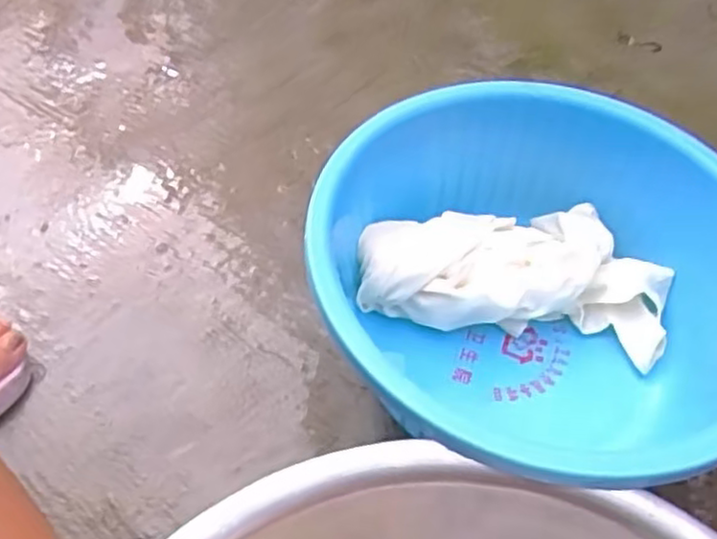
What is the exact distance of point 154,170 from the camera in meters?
0.760

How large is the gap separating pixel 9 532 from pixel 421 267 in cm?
37.8

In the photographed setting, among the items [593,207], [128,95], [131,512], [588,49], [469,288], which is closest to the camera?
[131,512]

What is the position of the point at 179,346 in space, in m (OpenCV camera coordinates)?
(-0.155, 0.066, 0.626)

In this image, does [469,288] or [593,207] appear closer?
[469,288]

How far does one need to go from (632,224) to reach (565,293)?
98 millimetres

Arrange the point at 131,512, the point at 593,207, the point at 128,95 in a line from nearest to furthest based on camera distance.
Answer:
the point at 131,512 < the point at 593,207 < the point at 128,95

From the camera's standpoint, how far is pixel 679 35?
977mm

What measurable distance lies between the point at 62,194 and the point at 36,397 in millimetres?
229

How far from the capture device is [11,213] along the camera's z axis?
2.309 ft

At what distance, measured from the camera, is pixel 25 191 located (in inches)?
28.58

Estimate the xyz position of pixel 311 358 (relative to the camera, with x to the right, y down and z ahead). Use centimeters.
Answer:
(-4.1, 7.6, 62.2)

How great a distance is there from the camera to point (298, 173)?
754mm

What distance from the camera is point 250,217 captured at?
2.458 ft

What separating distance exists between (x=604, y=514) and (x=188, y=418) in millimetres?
323

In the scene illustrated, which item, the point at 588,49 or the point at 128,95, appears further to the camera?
the point at 588,49

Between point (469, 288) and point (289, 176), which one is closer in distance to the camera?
point (469, 288)

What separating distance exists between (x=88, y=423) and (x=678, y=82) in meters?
0.772

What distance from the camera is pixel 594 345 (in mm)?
644

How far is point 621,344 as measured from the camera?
638 mm

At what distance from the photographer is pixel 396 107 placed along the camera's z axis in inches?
23.78

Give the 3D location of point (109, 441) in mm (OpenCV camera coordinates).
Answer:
(-195, 134, 570)

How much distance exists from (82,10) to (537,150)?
0.658 metres
